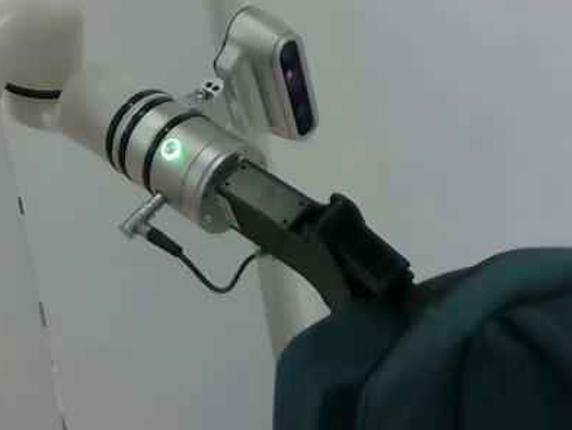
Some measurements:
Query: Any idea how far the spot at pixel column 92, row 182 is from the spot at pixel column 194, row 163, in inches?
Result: approx 36.9in
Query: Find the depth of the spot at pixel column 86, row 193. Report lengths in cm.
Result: Somewhere near 143.6cm.
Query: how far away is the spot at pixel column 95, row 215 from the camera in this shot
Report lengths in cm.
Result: 143.7cm.
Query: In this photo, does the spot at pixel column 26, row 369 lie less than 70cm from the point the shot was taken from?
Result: no
